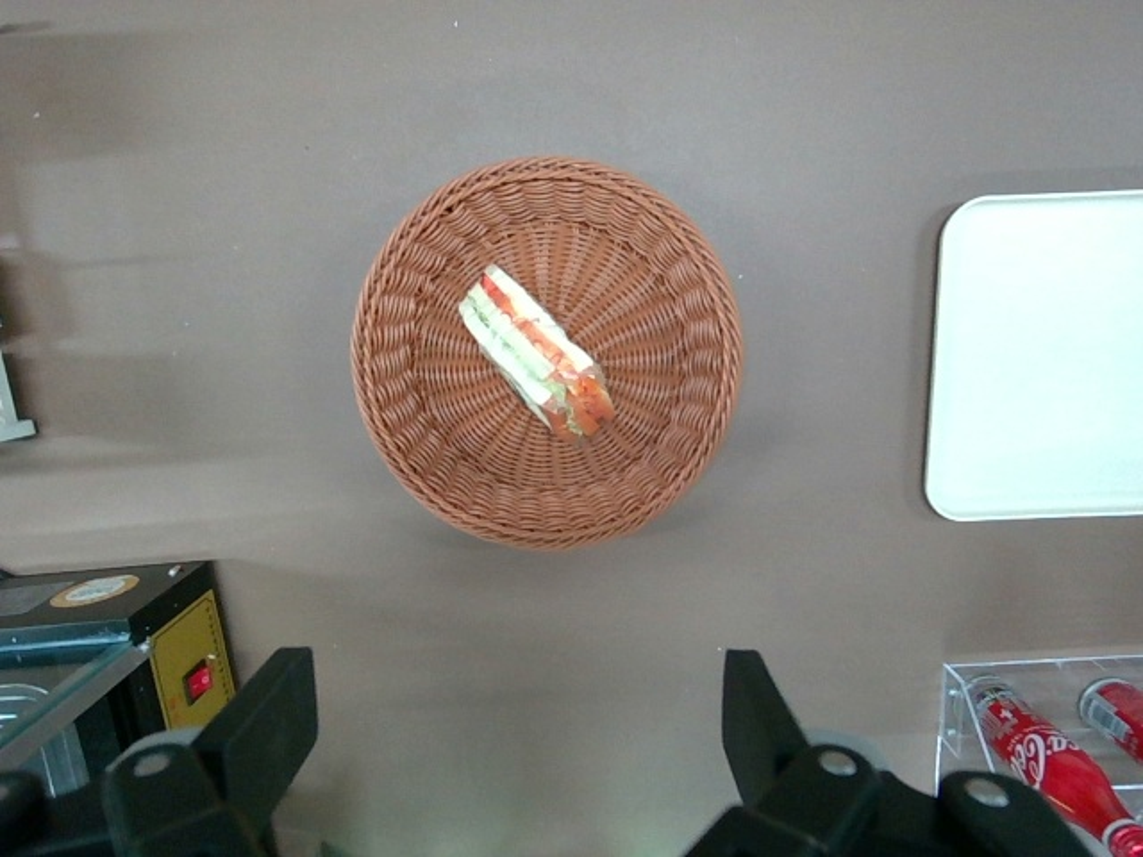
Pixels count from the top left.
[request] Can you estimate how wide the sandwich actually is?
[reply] 51 mm
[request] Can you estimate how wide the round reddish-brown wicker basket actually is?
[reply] 291 mm
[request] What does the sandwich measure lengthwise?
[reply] 141 mm
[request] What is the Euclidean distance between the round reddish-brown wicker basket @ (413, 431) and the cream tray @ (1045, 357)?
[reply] 523 mm
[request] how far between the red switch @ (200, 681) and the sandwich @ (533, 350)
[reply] 393 mm
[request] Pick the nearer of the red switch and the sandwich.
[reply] the sandwich
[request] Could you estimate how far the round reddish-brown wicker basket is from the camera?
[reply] 560 mm
